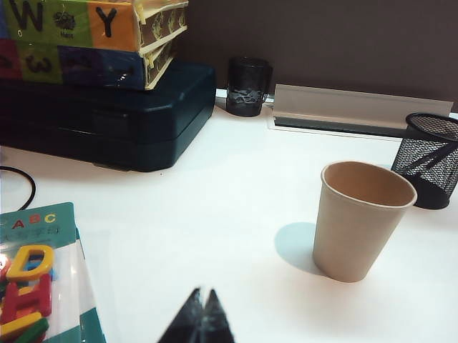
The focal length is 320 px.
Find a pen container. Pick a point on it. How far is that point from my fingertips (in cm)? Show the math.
Where the fingertips would meet: pixel (203, 302), depth ≈ 9.5 cm
Pen container: pixel (433, 161), depth ≈ 39.1 cm
Forward = object depth − fingertip depth = 39.1 − 9.5 = 29.6 cm
Right of the fingertips ≈ 24.7 cm
Down from the fingertips ≈ -5.1 cm
Total distance = √(forward² + right² + down²) = √(29.6² + 24.7² + (-5.1)²) = 38.9 cm
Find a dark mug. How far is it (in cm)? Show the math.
Pixel: (248, 86)
Opposite edges: (246, 117), (251, 57)
Size in the image = √((251 − 246)² + (117 − 57)²) = 60 px
Physical size ≈ 11.8 cm
Distance from the camera = focal length × physical size / size in the image = 320 × 11.8 / 60 = 62.9 cm
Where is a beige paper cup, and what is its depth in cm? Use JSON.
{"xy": [361, 218], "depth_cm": 25.3}
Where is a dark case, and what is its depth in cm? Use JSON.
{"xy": [108, 118], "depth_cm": 39.2}
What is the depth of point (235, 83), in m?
0.62
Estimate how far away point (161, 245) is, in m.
0.32
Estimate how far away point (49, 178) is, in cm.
39.8
